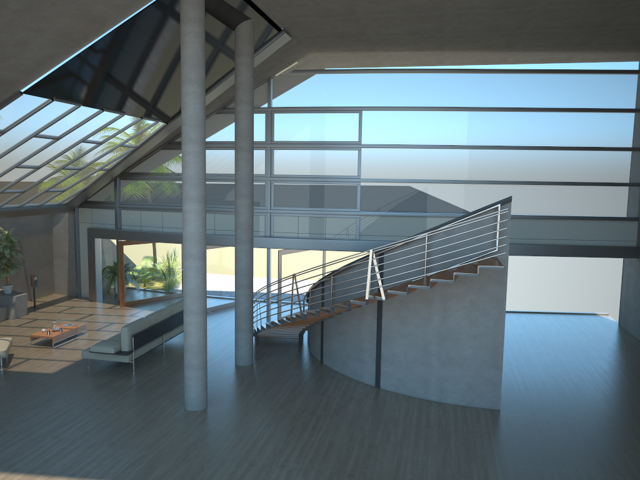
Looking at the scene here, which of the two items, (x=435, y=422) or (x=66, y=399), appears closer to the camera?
(x=435, y=422)

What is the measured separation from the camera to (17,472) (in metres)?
7.24

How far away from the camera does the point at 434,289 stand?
9.60 m

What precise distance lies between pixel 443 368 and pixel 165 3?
7.60m

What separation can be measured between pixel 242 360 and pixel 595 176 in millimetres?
10060

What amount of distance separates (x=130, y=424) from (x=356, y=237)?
7884 millimetres

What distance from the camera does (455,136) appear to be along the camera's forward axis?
47.1ft

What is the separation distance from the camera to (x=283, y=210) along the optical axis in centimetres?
1506

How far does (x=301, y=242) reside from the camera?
14812mm

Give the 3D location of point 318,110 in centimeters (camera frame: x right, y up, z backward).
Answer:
(-4, 342, -1461)

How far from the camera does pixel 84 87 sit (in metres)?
10.2

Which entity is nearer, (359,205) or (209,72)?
(209,72)

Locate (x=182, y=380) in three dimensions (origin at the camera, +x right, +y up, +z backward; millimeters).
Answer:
(-2617, -2689, -10573)

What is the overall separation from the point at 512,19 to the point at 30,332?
13111mm

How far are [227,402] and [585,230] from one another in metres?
10.3

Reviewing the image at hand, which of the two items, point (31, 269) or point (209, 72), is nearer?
point (209, 72)

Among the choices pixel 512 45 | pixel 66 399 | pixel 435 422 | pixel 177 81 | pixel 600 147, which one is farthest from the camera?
pixel 600 147

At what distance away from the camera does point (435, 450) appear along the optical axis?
8.01 m

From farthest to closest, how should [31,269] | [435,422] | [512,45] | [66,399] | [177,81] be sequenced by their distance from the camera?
1. [31,269]
2. [512,45]
3. [177,81]
4. [66,399]
5. [435,422]

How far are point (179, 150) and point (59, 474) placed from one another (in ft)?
33.6

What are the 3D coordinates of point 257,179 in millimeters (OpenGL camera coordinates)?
(-1697, 1646, -15128)

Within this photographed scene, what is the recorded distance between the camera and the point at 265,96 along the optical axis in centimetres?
1490

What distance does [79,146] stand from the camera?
12828mm
